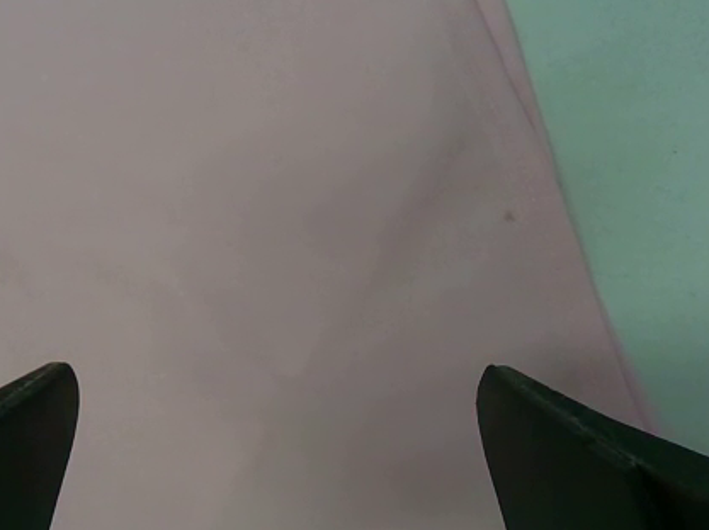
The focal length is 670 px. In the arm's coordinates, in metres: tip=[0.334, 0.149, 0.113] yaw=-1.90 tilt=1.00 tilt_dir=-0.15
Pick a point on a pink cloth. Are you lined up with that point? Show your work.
Pink cloth: pixel (191, 140)
Spot straight below the gripper: (348, 365)
Error right in the picture ≈ -0.066 m
Error up in the picture ≈ 0.094 m
Picture right, in the arm's axes = (cos(yaw), sin(yaw)) = (cos(-1.90), sin(-1.90)) = (-0.323, -0.946)
Picture up, in the arm's axes = (-sin(yaw), cos(yaw)) = (0.946, -0.323)
Move = error right * picture right + error up * picture up = -0.066 * (-0.323, -0.946) + 0.094 * (0.946, -0.323) = (0.110, 0.032) m
New position = tip + move = (0.334, 0.149) + (0.110, 0.032) = (0.444, 0.181) m
Length of the move = sqrt(0.110^2 + 0.032^2) = 0.115 m
Lined up (within 0.02 m)? 0.115 >= 0.02, so no
